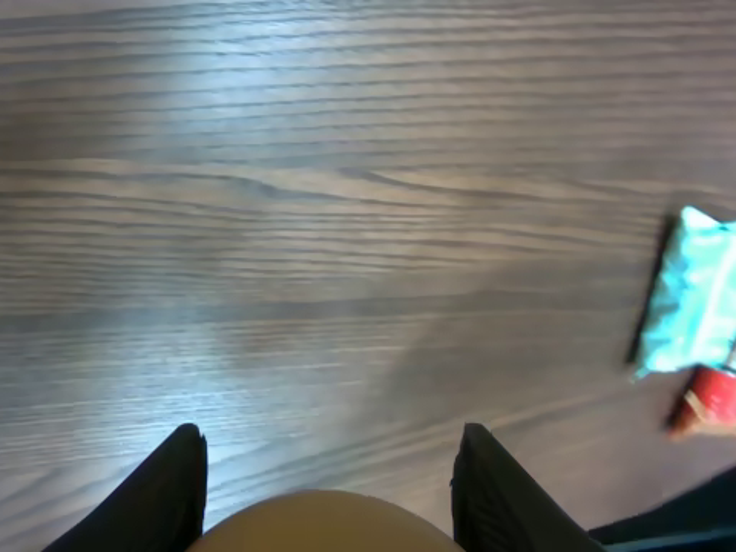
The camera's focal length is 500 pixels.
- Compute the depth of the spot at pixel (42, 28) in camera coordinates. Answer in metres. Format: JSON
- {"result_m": 0.185}
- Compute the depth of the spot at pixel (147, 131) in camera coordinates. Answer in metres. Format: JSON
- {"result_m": 0.212}
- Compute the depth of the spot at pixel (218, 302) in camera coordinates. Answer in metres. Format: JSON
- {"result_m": 0.253}
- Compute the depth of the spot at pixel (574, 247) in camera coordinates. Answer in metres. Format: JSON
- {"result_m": 0.334}
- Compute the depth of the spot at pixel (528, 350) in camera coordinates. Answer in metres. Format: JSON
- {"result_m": 0.351}
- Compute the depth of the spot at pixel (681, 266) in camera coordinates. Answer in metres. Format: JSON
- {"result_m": 0.354}
